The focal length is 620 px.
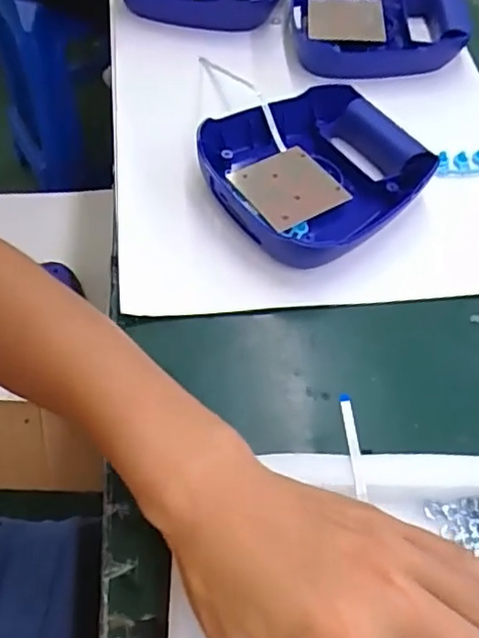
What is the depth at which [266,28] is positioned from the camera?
71.4 cm

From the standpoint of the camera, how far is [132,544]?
38.7 cm

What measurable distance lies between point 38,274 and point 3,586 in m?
0.27

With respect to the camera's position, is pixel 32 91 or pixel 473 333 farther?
pixel 32 91

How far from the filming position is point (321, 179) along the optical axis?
54.1 cm

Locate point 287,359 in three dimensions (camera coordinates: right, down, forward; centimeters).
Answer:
(3.6, 3.1, 46.7)

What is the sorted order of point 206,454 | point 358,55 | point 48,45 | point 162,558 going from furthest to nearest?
point 48,45 → point 358,55 → point 162,558 → point 206,454

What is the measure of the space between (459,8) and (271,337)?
500mm

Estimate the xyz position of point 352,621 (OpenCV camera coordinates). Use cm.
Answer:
(4.5, 12.2, 24.6)

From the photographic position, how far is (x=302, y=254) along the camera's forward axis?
1.631ft

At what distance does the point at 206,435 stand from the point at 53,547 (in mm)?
273

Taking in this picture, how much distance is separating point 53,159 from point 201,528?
1256 mm

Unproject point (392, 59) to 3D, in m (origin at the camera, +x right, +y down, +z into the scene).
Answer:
(0.155, -0.264, 0.646)

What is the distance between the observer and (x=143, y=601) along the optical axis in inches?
14.45

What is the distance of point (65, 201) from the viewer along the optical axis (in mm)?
1051

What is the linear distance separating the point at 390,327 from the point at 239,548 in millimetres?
265

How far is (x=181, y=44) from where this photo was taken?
686 mm

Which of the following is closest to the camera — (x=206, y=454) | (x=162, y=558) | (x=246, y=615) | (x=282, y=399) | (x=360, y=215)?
(x=246, y=615)

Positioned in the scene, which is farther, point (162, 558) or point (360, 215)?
point (360, 215)

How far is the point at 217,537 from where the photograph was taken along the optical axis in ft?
0.90

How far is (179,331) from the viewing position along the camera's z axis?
18.65 inches

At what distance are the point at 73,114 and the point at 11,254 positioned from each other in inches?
38.55

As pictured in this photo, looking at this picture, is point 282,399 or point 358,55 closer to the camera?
point 282,399
